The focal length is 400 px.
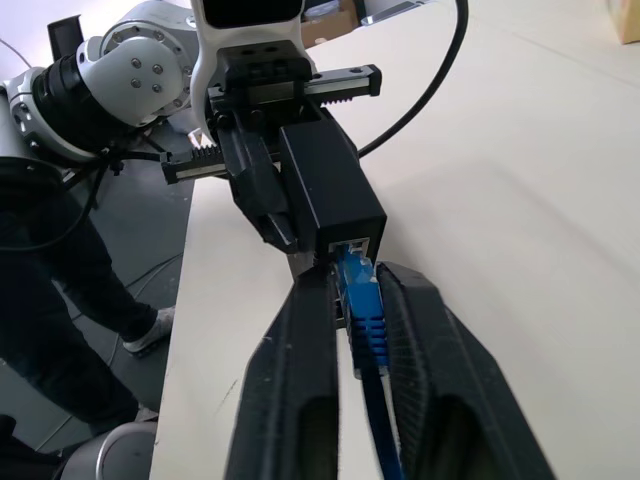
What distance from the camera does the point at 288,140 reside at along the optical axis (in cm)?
11.9

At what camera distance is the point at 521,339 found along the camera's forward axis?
0.644 ft

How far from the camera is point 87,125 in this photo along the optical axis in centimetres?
23.8

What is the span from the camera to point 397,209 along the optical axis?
287mm

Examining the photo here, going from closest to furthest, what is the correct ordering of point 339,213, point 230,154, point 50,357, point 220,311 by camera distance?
1. point 339,213
2. point 230,154
3. point 220,311
4. point 50,357

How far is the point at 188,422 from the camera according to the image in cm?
21.9

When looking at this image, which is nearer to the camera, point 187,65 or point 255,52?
point 255,52

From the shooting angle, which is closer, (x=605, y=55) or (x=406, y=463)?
(x=406, y=463)

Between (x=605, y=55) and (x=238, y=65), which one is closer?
(x=238, y=65)

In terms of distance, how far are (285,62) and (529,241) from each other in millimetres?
178

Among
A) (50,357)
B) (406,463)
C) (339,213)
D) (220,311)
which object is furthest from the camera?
(50,357)

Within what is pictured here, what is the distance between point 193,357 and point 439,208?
193mm

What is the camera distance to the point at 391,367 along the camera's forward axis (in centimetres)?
7.6

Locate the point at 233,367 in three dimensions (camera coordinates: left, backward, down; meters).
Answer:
(0.049, -0.235, 0.076)

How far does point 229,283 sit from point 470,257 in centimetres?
16.5

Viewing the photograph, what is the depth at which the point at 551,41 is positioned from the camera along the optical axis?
16.14 inches

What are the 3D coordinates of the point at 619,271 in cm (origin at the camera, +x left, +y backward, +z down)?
(-16.2, -20.7, 1.7)

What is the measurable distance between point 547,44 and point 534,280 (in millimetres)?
320

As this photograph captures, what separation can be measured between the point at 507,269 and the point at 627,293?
2.22 inches

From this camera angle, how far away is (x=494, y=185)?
0.915ft

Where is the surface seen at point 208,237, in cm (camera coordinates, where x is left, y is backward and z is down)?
(8.9, -33.2, -0.2)

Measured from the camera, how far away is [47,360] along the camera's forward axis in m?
0.863

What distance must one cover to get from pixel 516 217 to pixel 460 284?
2.58 inches
